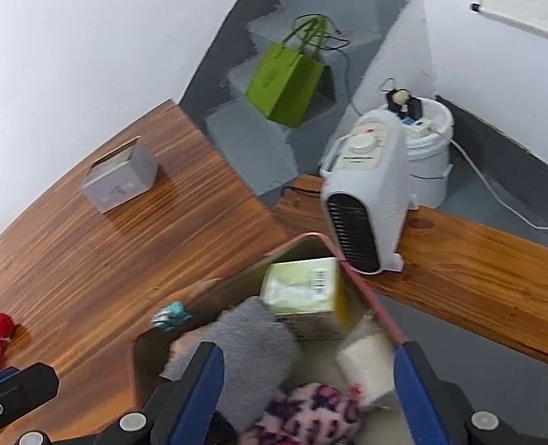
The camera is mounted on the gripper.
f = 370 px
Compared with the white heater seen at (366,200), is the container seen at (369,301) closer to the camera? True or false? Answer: true
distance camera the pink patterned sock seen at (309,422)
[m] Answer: 0.188
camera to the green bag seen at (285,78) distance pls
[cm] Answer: 113.7
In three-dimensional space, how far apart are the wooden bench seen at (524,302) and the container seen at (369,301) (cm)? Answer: 46.5
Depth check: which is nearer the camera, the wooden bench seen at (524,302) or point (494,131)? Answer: wooden bench seen at (524,302)
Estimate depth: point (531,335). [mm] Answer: 460
